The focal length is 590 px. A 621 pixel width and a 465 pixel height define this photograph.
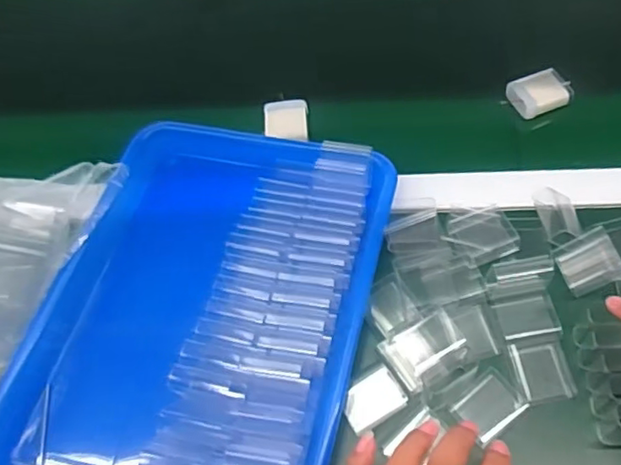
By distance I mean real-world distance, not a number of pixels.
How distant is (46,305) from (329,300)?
216 millimetres

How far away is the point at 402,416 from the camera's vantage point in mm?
415

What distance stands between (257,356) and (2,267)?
202mm

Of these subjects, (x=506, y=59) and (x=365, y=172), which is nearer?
(x=365, y=172)

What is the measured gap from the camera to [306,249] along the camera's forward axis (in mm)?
479

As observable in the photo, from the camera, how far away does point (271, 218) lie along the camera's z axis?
19.10 inches

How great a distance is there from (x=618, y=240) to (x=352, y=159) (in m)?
0.228

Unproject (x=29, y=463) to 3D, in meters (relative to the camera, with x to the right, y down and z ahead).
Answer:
(-0.196, 0.164, 0.435)

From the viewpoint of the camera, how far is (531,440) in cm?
39.4

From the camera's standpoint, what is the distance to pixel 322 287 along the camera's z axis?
1.543 ft

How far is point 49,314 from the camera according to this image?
0.474 meters

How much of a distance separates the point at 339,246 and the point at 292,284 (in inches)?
1.98

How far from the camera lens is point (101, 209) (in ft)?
1.686

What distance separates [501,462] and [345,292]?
0.174 m

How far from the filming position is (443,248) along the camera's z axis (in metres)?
0.473

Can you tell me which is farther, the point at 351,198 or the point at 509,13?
the point at 509,13

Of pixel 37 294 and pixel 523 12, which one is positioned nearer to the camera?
pixel 37 294

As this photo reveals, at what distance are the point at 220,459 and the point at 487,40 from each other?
2.352 feet

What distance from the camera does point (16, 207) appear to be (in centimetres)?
52.2

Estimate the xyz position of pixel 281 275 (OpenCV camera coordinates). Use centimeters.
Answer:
(-2.2, 3.4, 46.9)

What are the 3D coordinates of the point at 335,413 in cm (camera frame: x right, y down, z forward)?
(1.8, 12.6, 40.7)
